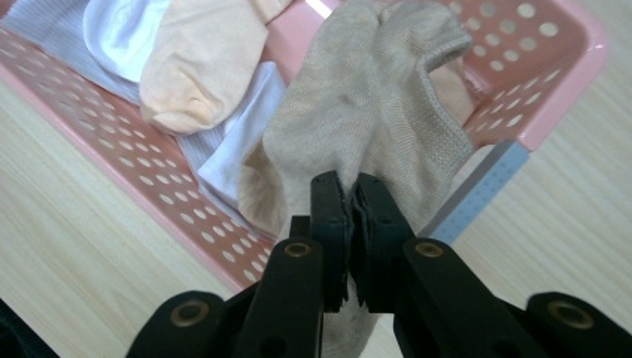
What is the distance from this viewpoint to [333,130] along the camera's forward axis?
122 millimetres

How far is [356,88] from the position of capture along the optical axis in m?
0.127

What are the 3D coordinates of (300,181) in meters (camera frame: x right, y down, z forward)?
(-0.006, 0.001, 0.135)

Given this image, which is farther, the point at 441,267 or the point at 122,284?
the point at 122,284

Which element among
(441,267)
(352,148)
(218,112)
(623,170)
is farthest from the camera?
(623,170)

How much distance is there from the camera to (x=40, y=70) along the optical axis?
18.9 centimetres

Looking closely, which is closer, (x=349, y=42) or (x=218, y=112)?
(x=349, y=42)

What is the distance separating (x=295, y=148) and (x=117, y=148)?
0.113 meters

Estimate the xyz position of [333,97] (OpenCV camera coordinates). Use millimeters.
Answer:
(7, -33, 132)

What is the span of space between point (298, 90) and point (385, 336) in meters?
0.191

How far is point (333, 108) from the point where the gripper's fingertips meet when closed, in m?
0.038

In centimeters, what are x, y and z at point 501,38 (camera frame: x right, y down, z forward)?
(11.1, -8.4, 19.1)

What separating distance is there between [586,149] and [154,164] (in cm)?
29.7

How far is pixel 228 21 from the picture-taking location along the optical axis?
8.65 inches

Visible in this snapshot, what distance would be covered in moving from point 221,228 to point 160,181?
4.4cm

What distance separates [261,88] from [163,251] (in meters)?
0.142

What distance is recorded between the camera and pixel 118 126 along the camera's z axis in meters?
0.205

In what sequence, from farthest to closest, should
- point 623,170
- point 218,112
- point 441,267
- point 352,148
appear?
point 623,170
point 218,112
point 352,148
point 441,267

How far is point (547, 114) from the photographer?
15.2 cm

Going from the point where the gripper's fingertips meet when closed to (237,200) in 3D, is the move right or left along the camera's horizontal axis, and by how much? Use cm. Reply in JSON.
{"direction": "left", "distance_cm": 5.6}

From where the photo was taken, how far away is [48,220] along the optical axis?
246mm

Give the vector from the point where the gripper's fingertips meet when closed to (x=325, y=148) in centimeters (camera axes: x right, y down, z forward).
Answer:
(-0.5, -1.8, 0.9)

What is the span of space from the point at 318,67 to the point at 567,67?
0.402 feet

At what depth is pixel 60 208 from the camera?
24.6 cm

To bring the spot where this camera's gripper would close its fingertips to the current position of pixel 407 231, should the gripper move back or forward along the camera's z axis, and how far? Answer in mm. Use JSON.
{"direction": "back", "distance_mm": 35}

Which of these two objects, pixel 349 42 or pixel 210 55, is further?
pixel 210 55

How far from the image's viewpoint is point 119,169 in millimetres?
162
